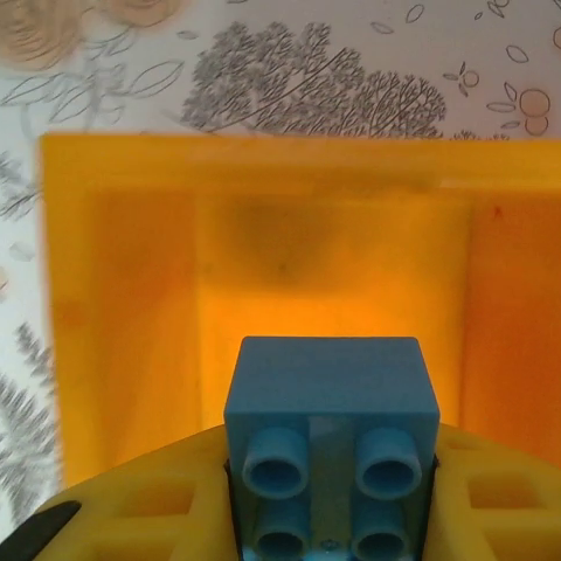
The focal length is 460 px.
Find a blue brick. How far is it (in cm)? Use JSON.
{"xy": [332, 409], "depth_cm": 6.7}
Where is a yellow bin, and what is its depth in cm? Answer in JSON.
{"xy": [329, 251], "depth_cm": 16.3}
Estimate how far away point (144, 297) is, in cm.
11.6
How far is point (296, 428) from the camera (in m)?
0.068
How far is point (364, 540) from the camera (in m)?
0.075
